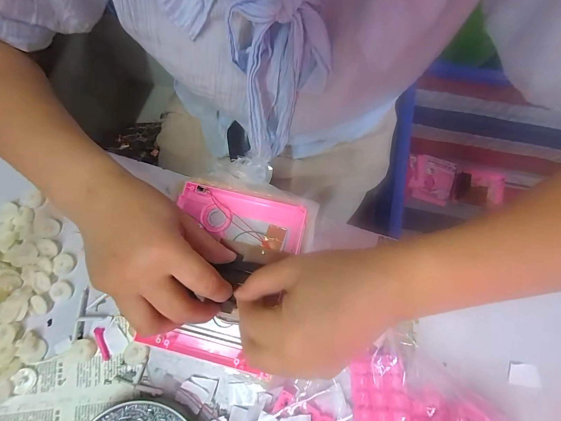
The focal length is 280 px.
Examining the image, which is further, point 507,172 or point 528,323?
point 507,172

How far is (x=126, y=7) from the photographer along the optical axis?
0.218 m

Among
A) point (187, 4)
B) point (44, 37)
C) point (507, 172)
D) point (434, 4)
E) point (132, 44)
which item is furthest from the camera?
point (507, 172)

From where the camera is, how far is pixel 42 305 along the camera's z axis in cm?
30.4

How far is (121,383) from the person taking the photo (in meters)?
0.284

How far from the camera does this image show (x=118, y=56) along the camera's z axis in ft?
2.490

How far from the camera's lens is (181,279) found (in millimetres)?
196

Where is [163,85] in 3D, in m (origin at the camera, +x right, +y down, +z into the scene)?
(-0.413, -0.441, 0.974)

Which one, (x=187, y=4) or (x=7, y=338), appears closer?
(x=187, y=4)

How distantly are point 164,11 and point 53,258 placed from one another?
0.286 meters

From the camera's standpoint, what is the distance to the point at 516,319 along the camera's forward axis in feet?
0.987

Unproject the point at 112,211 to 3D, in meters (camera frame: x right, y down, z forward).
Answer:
(-0.122, 0.000, 0.201)

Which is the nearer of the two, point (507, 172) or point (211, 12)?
point (211, 12)

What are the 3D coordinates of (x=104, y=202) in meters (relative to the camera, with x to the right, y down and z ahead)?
(-0.130, -0.006, 0.204)

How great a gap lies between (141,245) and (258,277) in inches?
3.35

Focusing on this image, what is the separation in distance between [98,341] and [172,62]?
29.5cm

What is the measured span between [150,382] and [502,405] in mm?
353

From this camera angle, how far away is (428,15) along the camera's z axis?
170 mm

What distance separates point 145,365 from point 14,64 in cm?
30.4

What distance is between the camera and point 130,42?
31.03 inches

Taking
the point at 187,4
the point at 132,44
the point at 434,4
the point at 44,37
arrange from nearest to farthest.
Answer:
the point at 434,4 < the point at 187,4 < the point at 44,37 < the point at 132,44

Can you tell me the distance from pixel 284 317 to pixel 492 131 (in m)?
0.994

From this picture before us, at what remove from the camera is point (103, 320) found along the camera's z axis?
0.302 m
